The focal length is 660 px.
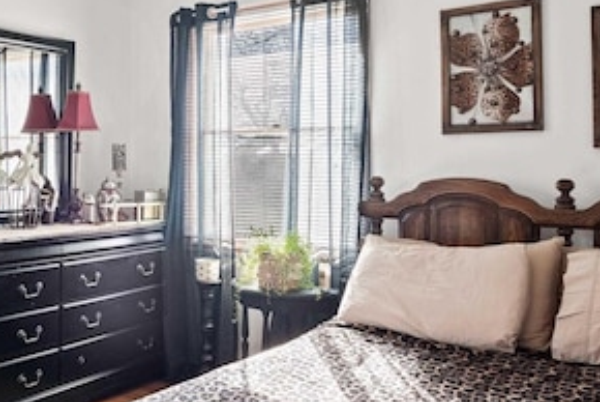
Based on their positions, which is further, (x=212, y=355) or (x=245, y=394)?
(x=212, y=355)

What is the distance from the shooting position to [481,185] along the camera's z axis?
307 cm

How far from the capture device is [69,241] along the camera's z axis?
10.7ft

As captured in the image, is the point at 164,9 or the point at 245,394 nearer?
the point at 245,394

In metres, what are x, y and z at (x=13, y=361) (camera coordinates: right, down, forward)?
(-1.38, 0.78, 3.00)

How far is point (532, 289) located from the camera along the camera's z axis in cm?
259

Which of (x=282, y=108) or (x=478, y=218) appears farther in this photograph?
(x=282, y=108)

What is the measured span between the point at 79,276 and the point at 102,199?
1.91 feet

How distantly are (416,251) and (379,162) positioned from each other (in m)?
0.75

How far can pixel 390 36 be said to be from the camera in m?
3.36

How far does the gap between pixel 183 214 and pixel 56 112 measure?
959mm

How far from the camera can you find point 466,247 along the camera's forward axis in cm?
282

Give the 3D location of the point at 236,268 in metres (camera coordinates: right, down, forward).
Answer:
(-0.37, 0.38, 3.72)

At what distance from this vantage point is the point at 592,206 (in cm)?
289

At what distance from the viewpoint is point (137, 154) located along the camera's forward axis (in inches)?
167

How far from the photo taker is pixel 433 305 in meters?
2.56

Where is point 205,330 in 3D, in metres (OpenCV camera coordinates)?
(-0.55, 0.74, 3.74)

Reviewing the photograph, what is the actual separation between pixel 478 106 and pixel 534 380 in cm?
140

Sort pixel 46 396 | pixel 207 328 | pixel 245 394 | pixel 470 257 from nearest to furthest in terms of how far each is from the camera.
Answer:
pixel 245 394
pixel 470 257
pixel 46 396
pixel 207 328

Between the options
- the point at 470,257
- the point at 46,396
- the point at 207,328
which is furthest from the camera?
the point at 207,328

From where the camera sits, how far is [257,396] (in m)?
1.88

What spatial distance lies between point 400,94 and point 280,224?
0.94 m

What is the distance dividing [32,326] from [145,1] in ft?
7.32
